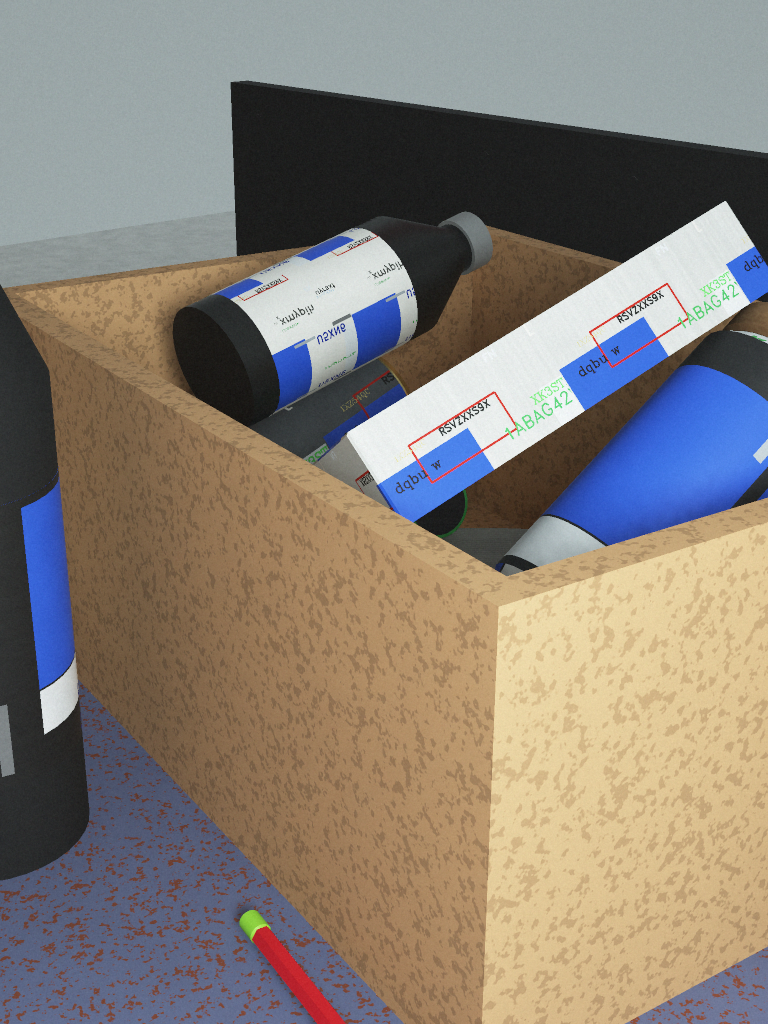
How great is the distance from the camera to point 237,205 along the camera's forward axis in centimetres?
136.8

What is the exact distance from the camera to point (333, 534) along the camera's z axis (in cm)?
43.3

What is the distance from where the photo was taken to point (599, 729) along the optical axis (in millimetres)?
407

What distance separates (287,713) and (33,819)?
11.6 centimetres

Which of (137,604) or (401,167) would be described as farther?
(401,167)

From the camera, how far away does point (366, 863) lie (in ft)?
1.516

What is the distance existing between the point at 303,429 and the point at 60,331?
0.135m

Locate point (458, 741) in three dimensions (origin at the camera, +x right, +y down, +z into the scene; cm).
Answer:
(2.1, 6.5, 39.8)

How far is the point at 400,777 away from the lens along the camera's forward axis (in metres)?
0.431

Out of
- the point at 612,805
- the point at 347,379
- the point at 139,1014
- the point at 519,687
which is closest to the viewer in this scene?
the point at 519,687

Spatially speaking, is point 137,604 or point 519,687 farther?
point 137,604

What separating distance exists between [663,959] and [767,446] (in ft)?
0.576

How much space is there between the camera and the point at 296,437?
68.9cm

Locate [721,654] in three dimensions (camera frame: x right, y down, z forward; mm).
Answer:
(102, 43, 429)

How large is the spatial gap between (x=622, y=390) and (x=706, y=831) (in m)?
0.326

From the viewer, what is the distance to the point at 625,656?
403 millimetres

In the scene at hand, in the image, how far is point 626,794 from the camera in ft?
1.393

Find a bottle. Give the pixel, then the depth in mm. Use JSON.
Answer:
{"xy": [323, 312], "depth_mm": 656}
